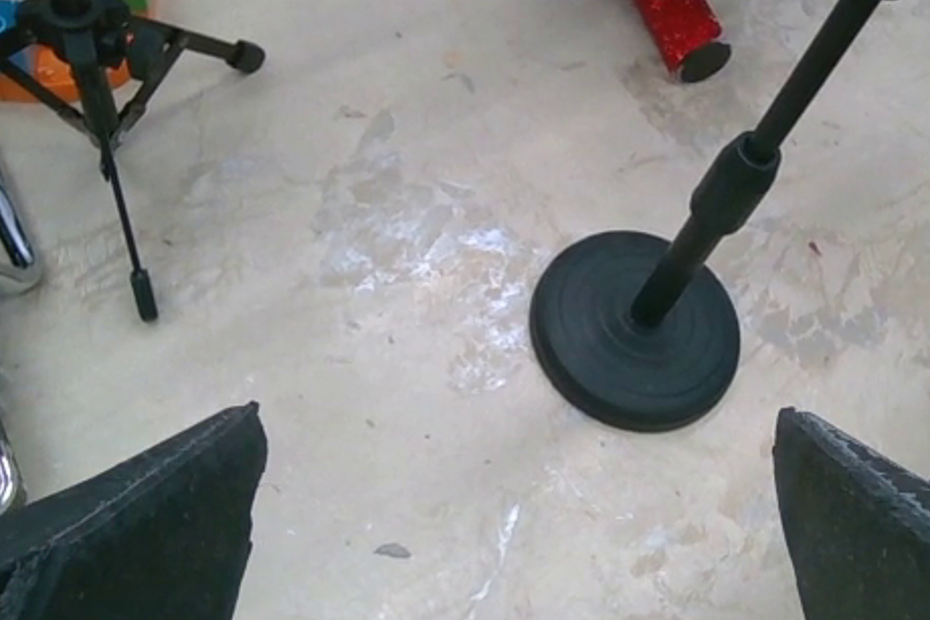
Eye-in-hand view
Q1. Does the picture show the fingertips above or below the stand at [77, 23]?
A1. Below.

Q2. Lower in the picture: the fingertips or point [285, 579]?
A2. Point [285, 579].

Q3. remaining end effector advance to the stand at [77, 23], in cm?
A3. 22.3 cm.

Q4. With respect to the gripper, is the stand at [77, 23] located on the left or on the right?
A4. Left.

